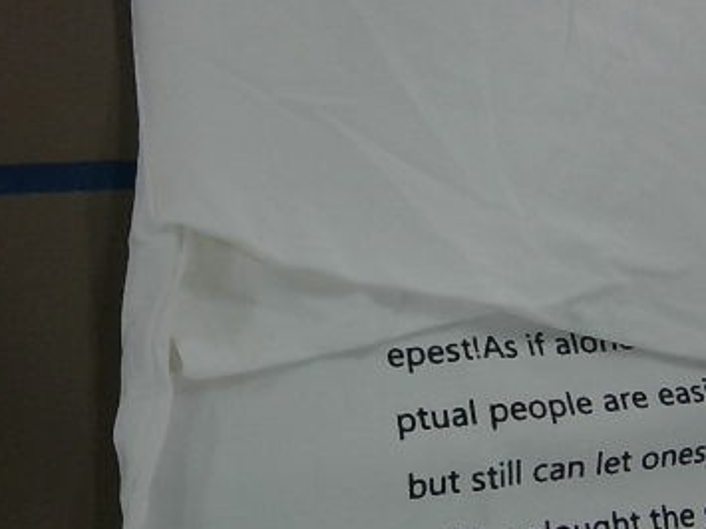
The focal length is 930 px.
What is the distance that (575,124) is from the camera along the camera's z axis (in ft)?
1.15

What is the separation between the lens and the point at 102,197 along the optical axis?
0.31 m

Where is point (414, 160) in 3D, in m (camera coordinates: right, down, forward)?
(0.022, -0.037, 0.332)

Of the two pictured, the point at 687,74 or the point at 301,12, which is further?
the point at 687,74

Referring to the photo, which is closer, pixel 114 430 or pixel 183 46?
pixel 114 430

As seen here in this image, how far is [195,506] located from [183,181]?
106mm

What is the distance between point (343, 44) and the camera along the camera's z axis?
33.4 cm

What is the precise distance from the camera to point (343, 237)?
12.54 inches

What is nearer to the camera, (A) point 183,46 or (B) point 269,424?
(B) point 269,424

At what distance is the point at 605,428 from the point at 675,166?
0.11 m

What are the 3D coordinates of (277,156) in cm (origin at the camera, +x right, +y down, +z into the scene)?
(-2.6, -3.7, 31.9)

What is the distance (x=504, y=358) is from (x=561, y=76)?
11.2cm

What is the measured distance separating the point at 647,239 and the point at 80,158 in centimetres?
20.6

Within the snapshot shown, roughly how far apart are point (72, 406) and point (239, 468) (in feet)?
0.18

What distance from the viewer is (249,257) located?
307mm

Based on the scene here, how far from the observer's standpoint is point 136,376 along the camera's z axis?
11.53 inches

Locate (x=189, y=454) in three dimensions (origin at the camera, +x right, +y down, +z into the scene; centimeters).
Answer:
(-5.2, 6.0, 29.0)

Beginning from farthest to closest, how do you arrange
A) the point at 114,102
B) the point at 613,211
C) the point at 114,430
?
the point at 613,211 > the point at 114,102 > the point at 114,430

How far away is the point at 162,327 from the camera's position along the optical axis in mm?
296

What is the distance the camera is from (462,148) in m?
0.34

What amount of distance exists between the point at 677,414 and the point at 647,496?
0.03 meters

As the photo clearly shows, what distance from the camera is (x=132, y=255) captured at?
302 millimetres

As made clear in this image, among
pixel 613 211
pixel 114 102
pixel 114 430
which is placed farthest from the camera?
pixel 613 211
